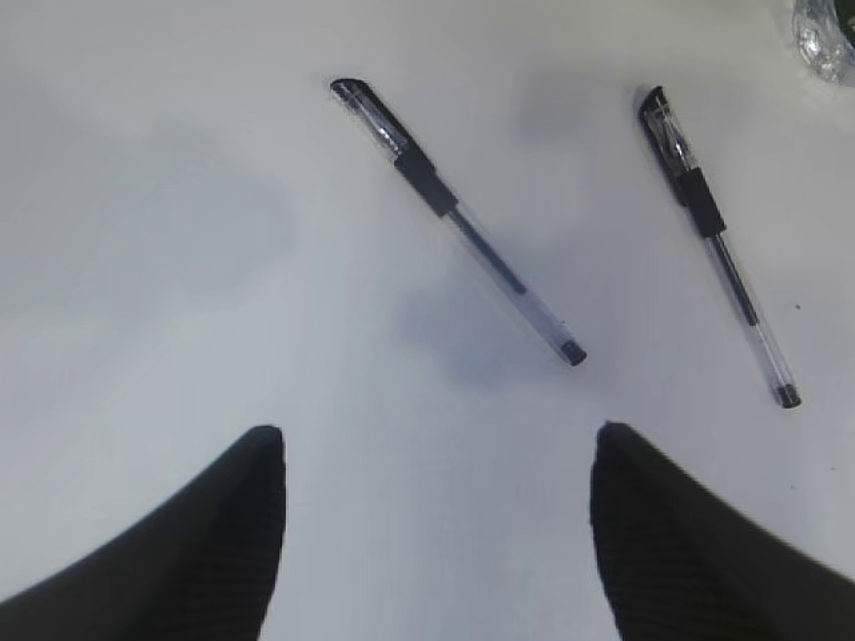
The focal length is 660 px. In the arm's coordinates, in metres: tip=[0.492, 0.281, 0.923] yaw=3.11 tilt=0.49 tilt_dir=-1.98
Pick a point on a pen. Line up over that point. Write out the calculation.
Pen: at (354, 92)
Where the gripper would land: (366, 407)
Error right in the picture ≈ -0.007 m
Error up in the picture ≈ 0.125 m
Picture right, in the arm's axes = (cos(yaw), sin(yaw)) = (cos(3.11), sin(3.11)) = (-1.000, 0.032)
Picture up, in the arm's axes = (-sin(yaw), cos(yaw)) = (-0.032, -1.000)
Move = error right · picture right + error up · picture up = -0.007 · (-1.000, 0.032) + 0.125 · (-0.032, -1.000) = (0.003, -0.125) m
Target = tip + move = (0.492, 0.281) + (0.003, -0.125) = (0.495, 0.156) m
Distance to move = √(0.003² + (-0.125)²) = 0.125 m
Lined up already (within 0.02 m)? 0.125 ≥ 0.02, so no
